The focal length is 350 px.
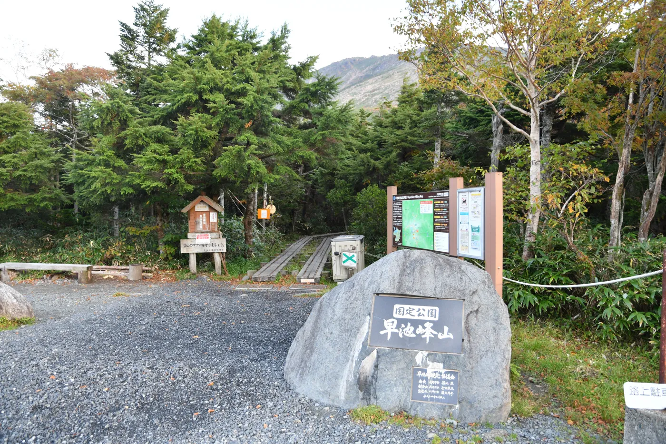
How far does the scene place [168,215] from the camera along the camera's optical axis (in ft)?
40.7

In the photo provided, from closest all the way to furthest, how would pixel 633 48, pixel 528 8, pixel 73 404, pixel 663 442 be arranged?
1. pixel 663 442
2. pixel 73 404
3. pixel 528 8
4. pixel 633 48

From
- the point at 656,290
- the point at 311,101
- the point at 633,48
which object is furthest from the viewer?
the point at 311,101

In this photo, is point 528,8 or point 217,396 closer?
point 217,396

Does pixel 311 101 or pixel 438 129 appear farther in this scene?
pixel 438 129

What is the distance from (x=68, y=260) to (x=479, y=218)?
430 inches

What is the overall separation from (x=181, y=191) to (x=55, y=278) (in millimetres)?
4128

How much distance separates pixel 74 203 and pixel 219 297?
32.2 feet

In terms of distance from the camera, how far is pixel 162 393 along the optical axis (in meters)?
3.48

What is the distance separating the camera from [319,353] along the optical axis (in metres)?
3.46

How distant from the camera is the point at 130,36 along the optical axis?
1277cm

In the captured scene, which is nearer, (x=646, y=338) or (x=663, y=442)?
(x=663, y=442)

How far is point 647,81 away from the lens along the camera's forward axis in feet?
21.4

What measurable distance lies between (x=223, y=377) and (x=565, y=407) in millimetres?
3348

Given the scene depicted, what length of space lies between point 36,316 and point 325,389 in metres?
5.65

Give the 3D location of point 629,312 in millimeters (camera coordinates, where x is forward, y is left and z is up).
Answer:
(4340, -3655, -1120)

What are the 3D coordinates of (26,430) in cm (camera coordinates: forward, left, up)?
(288, 251, -170)

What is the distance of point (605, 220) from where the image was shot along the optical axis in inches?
424

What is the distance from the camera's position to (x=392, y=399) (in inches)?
121

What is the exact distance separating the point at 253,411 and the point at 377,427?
1.10 metres

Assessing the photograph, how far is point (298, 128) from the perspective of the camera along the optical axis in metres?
11.1

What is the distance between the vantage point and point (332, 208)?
71.8ft

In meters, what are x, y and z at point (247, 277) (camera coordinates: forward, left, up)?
(8.95, 2.17, -1.40)
